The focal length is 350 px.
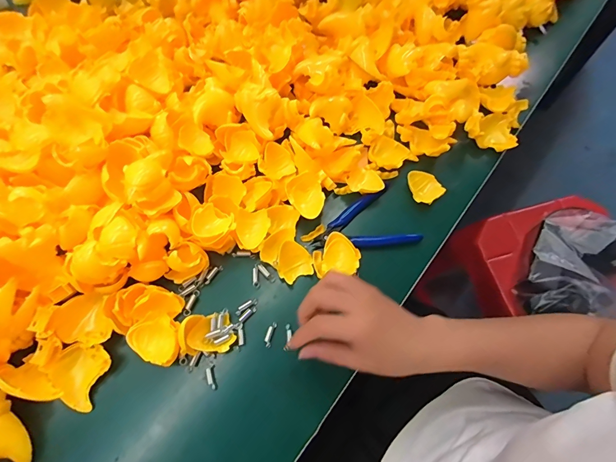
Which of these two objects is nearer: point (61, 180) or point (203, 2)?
point (61, 180)

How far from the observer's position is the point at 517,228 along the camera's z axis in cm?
68.3

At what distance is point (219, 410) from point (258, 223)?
0.629ft

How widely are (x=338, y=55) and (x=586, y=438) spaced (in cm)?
44.4

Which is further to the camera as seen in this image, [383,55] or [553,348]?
[383,55]

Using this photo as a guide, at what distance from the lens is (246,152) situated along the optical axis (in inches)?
16.64

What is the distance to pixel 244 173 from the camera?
39.9cm

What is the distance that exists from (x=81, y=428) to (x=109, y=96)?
0.337 m

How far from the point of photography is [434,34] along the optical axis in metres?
0.470

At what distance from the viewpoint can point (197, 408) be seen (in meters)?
0.333

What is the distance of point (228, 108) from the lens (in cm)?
42.3

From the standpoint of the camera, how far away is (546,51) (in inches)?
21.35

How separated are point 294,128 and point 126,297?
0.880ft

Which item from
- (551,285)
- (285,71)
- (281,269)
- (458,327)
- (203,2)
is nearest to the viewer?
(458,327)

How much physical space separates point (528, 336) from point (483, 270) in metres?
0.371

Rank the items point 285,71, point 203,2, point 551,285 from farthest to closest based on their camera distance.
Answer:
point 551,285, point 203,2, point 285,71

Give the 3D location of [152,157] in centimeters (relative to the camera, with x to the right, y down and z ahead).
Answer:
(-16.1, -7.6, 36.1)

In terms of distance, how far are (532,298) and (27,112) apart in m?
0.758

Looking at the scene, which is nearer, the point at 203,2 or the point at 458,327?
the point at 458,327

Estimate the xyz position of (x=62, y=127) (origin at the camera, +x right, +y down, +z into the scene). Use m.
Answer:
(-0.253, -0.107, 0.359)

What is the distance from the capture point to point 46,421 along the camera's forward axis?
0.328m

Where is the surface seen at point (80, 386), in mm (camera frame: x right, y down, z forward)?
(-220, 151, 338)

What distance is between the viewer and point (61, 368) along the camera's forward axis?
33.8cm
